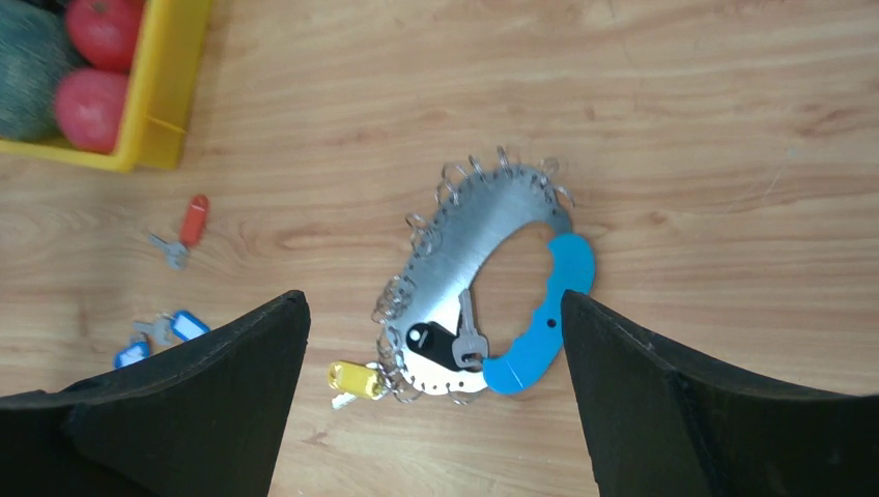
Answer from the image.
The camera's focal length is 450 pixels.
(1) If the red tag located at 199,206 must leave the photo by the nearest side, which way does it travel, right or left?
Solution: left
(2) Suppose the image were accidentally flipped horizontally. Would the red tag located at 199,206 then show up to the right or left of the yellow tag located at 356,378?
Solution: right
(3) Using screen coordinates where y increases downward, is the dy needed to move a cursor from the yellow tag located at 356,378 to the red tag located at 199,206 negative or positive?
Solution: negative
